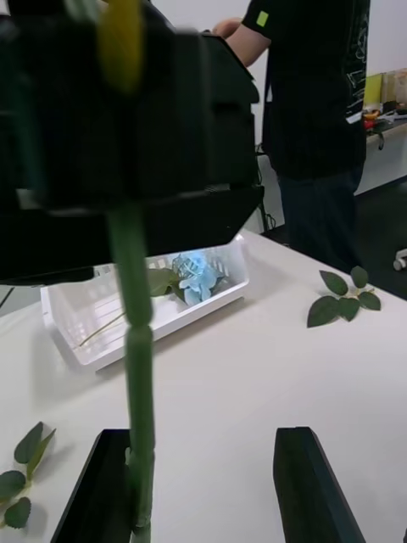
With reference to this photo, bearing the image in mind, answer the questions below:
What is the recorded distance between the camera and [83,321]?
70.1 centimetres

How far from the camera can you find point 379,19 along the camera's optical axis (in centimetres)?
221.7

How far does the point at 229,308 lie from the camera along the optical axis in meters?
0.633

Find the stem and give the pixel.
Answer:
[136,356]

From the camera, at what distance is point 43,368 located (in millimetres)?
611

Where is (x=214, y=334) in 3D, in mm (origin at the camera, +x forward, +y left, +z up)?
(577, -27, -107)

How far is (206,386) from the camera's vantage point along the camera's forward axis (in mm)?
479

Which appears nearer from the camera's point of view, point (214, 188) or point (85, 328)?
point (214, 188)

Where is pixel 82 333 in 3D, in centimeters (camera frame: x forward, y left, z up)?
(65.8, 23.0, -12.1)

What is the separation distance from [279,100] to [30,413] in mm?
920

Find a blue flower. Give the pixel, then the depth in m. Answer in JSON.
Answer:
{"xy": [196, 275], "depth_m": 0.621}

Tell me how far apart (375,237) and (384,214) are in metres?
0.381

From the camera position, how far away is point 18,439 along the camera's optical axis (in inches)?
18.76

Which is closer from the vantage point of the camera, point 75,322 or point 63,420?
point 63,420

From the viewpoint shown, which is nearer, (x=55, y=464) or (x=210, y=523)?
(x=210, y=523)

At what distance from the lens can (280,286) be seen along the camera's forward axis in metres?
0.659

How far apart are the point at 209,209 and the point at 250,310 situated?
52.0cm

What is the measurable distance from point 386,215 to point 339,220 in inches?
69.31

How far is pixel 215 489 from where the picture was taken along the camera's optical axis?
348 millimetres
